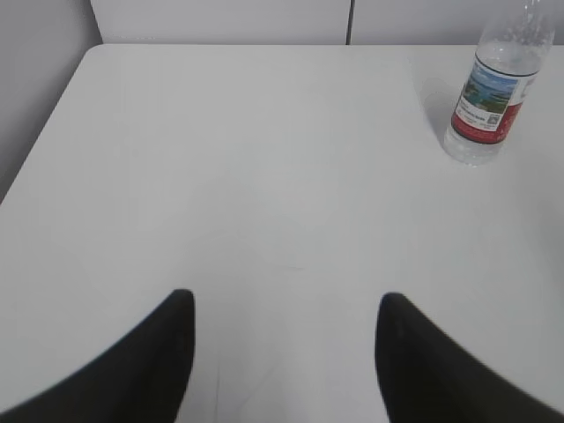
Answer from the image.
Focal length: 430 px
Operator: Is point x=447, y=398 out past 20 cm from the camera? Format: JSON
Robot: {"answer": false}
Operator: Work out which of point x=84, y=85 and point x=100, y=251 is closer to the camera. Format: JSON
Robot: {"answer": "point x=100, y=251"}
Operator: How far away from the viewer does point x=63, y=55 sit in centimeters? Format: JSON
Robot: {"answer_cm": 66.2}
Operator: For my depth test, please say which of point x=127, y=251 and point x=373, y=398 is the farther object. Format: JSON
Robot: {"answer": "point x=127, y=251"}
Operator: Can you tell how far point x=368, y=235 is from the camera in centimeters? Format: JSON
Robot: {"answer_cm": 45.2}
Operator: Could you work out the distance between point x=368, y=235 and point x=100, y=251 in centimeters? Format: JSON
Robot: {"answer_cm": 27.4}
